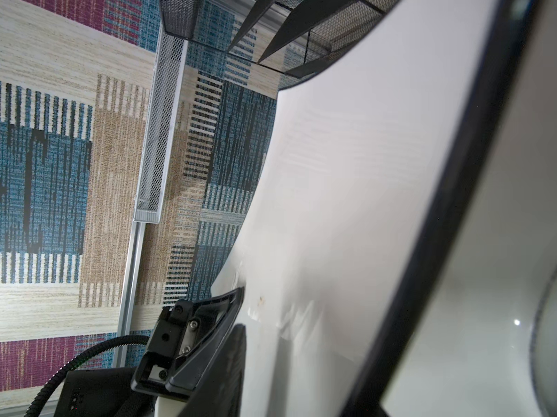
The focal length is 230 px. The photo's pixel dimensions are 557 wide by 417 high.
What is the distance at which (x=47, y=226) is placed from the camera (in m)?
0.53

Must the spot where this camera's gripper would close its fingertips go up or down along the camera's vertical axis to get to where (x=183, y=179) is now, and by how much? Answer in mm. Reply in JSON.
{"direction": "up", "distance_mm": 121}

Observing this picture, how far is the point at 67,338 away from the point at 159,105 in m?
0.60

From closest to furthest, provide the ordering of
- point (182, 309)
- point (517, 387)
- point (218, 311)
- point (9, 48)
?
point (517, 387)
point (218, 311)
point (182, 309)
point (9, 48)

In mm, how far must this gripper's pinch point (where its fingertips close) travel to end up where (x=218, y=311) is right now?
133

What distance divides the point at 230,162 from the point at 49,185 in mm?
392

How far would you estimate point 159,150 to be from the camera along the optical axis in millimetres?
541

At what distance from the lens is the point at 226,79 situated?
0.59m

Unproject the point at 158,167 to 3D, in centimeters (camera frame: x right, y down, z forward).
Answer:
(-27.5, -8.8, 54.8)

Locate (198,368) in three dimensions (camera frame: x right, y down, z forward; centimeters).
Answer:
(-6.4, 12.0, 19.1)

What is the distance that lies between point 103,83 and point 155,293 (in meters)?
0.50

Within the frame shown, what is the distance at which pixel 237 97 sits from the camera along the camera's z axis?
2.023ft

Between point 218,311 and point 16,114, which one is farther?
point 16,114

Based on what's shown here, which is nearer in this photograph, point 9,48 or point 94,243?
point 9,48

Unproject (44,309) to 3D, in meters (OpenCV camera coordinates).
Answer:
(-0.557, 0.225, 0.573)

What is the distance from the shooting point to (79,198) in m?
0.54

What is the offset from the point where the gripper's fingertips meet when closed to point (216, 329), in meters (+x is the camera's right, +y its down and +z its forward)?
(-0.054, 0.047, 0.107)

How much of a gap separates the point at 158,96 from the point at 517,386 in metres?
0.63

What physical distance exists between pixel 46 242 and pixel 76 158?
0.19 metres

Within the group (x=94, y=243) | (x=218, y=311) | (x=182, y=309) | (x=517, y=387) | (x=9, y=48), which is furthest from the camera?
(x=94, y=243)

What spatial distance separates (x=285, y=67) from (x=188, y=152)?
1.116 feet

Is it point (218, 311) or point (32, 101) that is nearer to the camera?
point (218, 311)

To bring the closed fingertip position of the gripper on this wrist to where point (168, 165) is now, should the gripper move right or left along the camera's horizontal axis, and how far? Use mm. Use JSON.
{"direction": "left", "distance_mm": 253}

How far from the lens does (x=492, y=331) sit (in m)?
0.10

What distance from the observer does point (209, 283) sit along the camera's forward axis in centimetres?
72.4

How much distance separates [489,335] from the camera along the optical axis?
0.10 meters

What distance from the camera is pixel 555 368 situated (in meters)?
0.09
